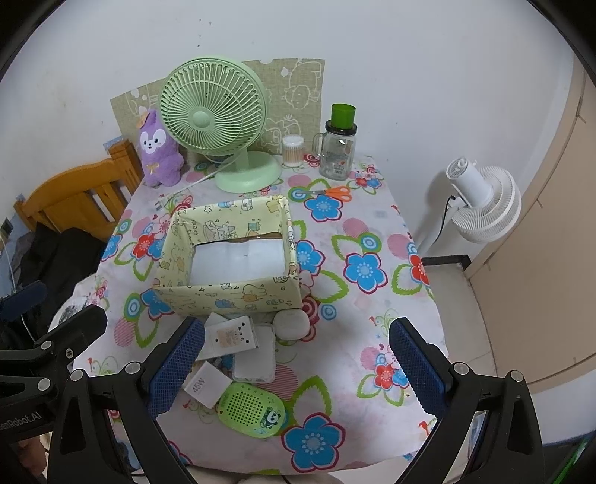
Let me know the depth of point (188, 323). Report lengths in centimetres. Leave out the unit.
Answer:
9.7
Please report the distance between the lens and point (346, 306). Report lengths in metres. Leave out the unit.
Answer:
0.356
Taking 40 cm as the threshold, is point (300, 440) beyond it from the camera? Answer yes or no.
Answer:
No
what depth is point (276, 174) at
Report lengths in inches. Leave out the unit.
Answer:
21.6
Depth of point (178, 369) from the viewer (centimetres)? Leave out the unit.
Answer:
7.9
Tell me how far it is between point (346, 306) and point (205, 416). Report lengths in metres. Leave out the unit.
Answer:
0.279
